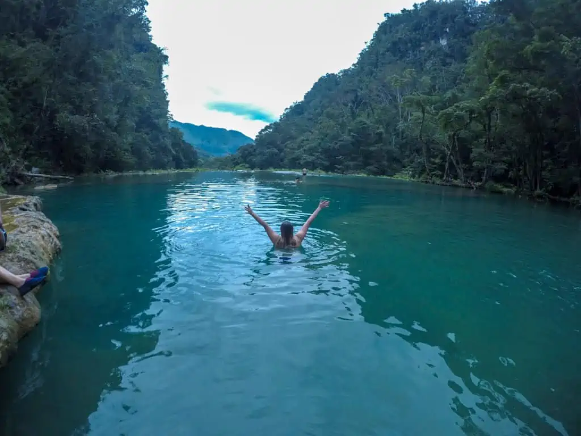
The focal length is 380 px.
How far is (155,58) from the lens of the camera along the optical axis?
2436 inches

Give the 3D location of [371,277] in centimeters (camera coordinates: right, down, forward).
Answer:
(157, 115, 729)

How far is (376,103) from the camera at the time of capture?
79688mm

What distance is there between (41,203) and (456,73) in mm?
68883

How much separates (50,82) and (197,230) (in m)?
26.6

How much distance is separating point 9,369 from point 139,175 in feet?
146

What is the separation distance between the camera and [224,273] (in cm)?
715

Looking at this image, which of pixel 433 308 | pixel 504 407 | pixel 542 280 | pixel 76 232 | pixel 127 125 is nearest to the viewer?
pixel 504 407

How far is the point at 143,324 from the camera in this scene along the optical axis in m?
5.09

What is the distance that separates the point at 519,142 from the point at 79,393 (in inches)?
1176

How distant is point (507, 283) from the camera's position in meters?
7.25

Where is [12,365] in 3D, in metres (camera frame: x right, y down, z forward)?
(-2.99, 1.59, 4.04)

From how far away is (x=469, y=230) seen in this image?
41.7 feet

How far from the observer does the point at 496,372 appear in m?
4.13

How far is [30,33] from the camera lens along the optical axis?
2928cm

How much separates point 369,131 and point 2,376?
6250 centimetres

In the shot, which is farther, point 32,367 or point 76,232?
point 76,232

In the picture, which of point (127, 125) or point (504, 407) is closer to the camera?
point (504, 407)

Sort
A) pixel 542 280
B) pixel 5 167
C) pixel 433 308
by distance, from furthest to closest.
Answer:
1. pixel 5 167
2. pixel 542 280
3. pixel 433 308

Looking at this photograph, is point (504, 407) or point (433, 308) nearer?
point (504, 407)

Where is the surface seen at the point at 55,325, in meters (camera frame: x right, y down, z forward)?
(-3.15, 1.43, 5.03)

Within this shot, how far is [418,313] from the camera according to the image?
5.71m

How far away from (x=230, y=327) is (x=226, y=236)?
215 inches
